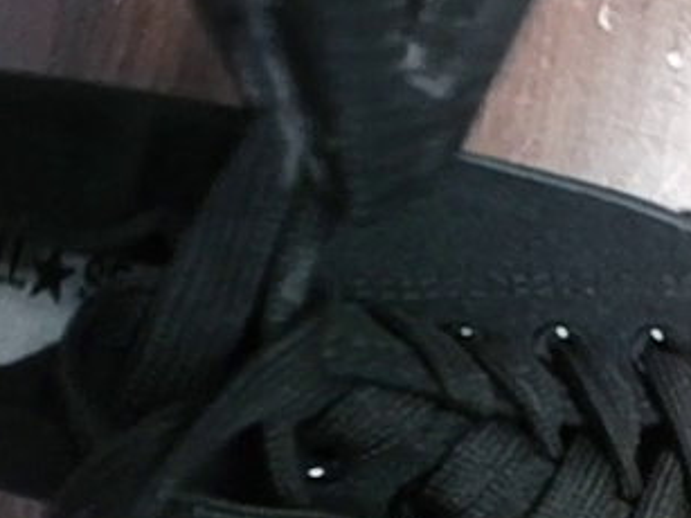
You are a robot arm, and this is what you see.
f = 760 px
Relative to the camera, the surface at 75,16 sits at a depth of 0.16 m.
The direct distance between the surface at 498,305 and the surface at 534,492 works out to 0.03 m.
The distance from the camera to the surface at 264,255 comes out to 0.08 m.
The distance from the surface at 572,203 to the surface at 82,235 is 0.08 m.
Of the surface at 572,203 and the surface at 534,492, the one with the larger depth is the surface at 572,203.
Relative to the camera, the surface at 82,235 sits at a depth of 0.11 m.
